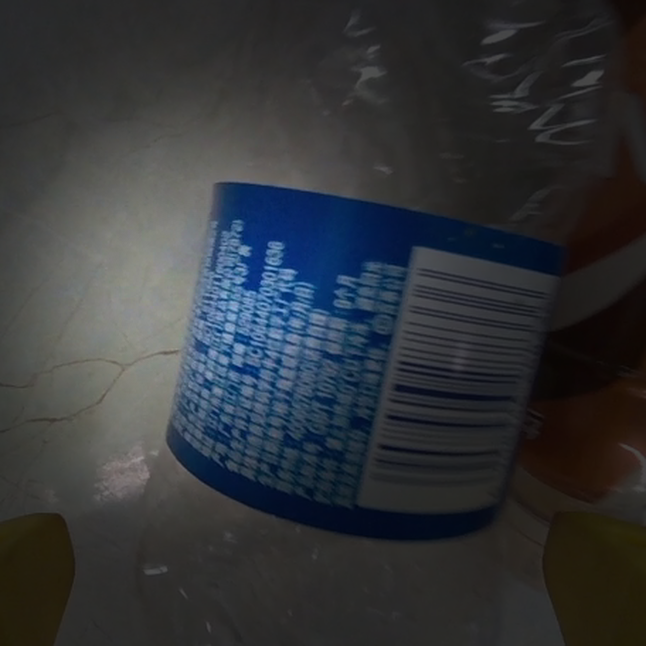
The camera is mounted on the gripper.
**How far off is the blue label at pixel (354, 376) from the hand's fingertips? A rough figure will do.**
41 millimetres

